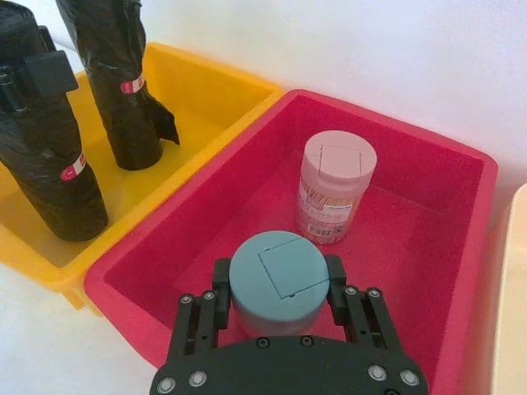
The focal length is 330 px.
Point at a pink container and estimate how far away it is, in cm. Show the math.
Position in the image: (333, 185)
Opposite edges: (300, 175), (362, 197)
Apparent span = sqrt((362 - 300)^2 + (197 - 175)^2) = 66 px
True span ≈ 4.6 cm
Depth = focal length * true span / apparent span = 330 * 4.6 / 66 = 23.0 cm
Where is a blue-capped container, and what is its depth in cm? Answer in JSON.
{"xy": [276, 263], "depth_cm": 15.7}
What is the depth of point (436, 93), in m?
0.252
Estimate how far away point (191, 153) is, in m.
0.335
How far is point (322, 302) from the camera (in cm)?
14.7
